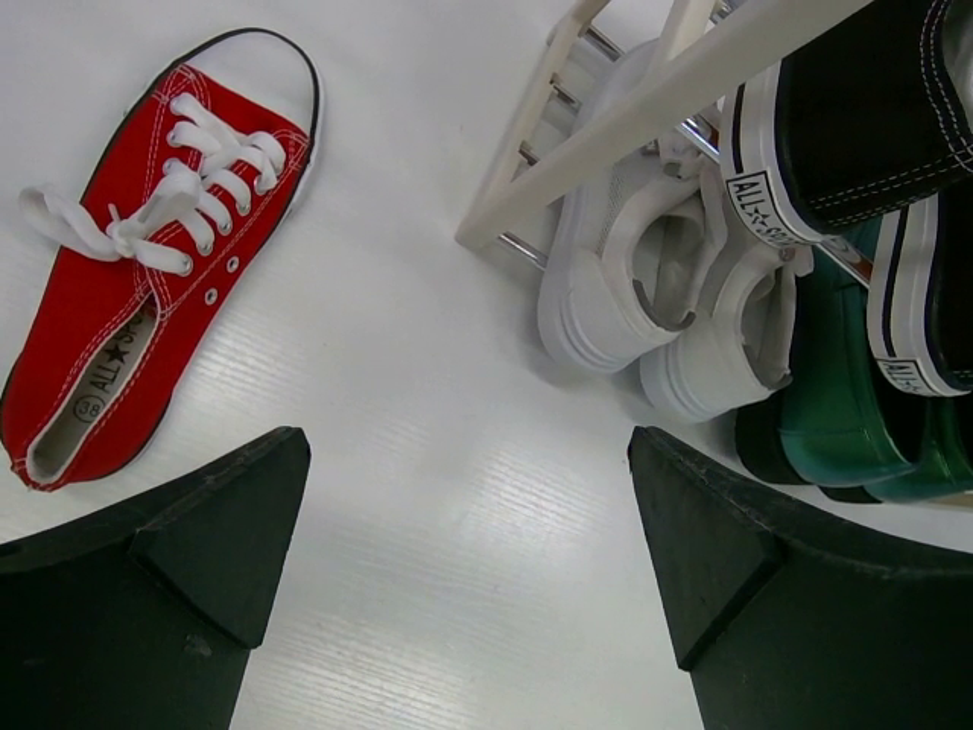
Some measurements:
The sneaker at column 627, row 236 is the target; the vertical direction the red shoe needs to travel in the image is up.
In this photo, the way the sneaker must go, left or right, to reach the red shoe is left.
